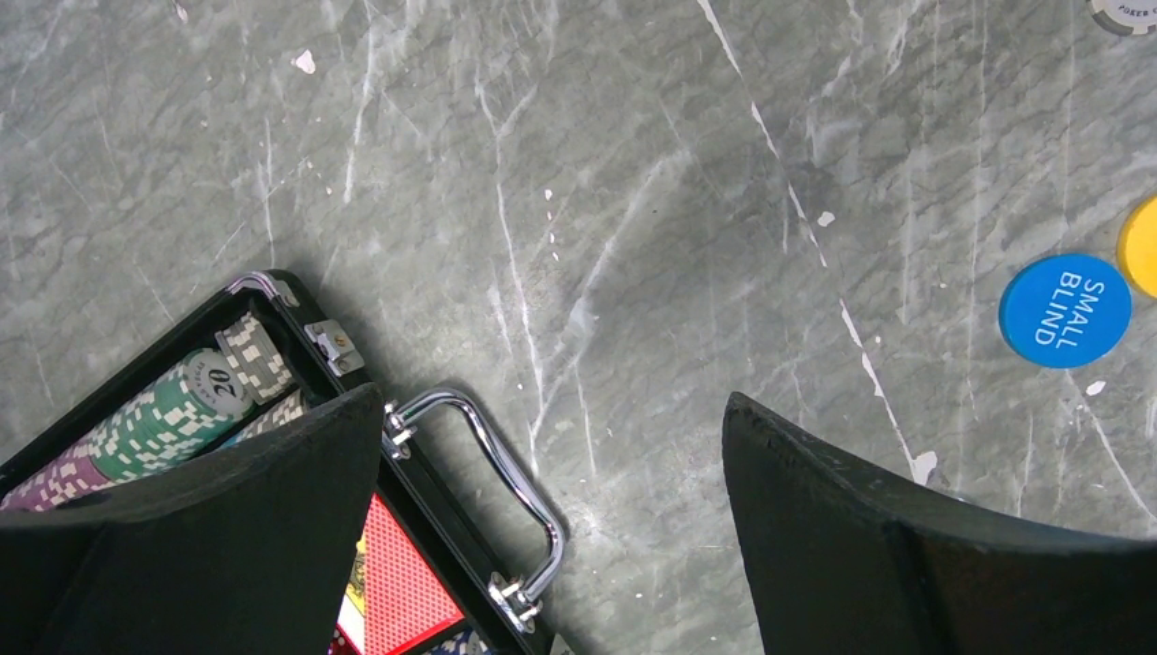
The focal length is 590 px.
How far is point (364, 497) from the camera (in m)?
0.135
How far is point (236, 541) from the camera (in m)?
0.084
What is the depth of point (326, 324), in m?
0.284
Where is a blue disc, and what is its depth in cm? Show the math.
Pixel: (1066, 303)
Opposite edges: (1065, 254), (1065, 367)
Apparent span = 367 − 254 = 113 px
Actual span ≈ 5.0 cm
Depth = focal length × actual span / apparent span = 590 × 5.0 / 113 = 26.1 cm
